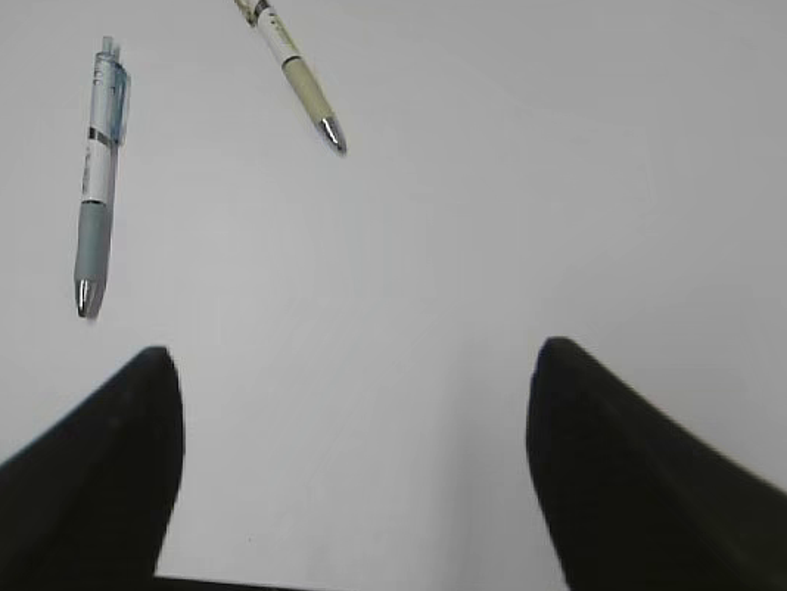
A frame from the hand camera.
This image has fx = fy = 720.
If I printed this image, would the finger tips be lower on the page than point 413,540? No.
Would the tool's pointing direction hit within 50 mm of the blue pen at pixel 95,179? No.
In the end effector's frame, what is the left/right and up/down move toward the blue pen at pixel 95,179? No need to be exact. 120 mm to the left / 40 mm down.
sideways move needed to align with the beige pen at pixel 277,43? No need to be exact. 36 mm to the left.
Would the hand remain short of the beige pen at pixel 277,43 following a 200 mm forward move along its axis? Yes.
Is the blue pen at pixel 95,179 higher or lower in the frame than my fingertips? Higher.
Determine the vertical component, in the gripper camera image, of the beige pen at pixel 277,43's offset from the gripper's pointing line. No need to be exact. 15 mm up.
